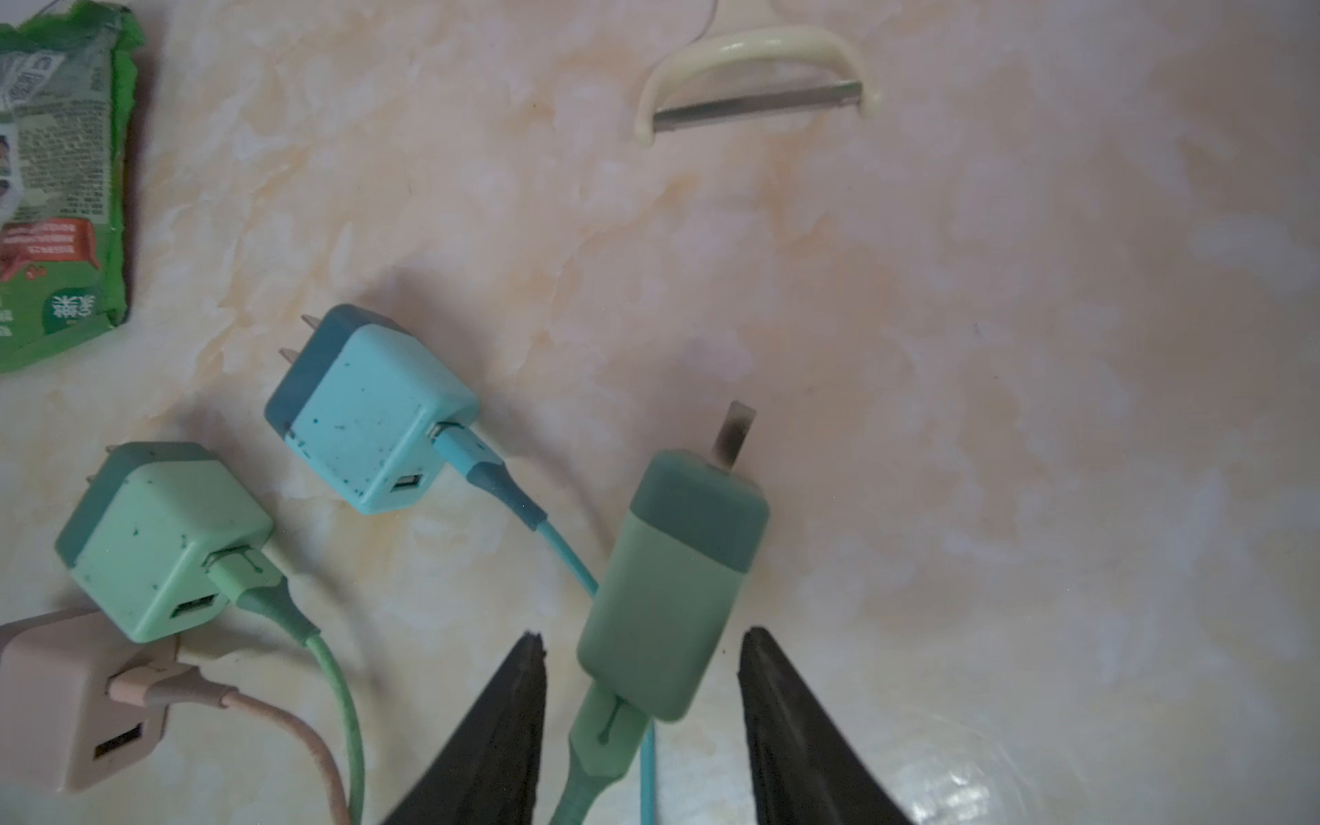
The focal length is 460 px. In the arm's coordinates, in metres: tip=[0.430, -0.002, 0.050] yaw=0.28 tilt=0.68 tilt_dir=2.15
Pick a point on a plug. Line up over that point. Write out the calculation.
Plug: pixel (671, 578)
Spot straight below the gripper: (636, 655)
Offset right in the picture ≈ 0.008 m
Offset up in the picture ≈ 0.014 m
Picture right, in the arm's axes = (cos(yaw), sin(yaw)) = (cos(0.28), sin(0.28)) = (0.961, 0.276)
Picture up, in the arm's axes = (-sin(yaw), cos(yaw)) = (-0.276, 0.961)
Move = offset right · picture right + offset up · picture up = 0.008 · (0.961, 0.276) + 0.014 · (-0.276, 0.961) = (0.004, 0.016) m
Goal = tip + move = (0.430, -0.002) + (0.004, 0.016) = (0.434, 0.014) m
Distance to move = √(0.004² + 0.016²) = 0.016 m
Lined up before moving (within 0.02 m)? 0.016 < 0.02, so yes
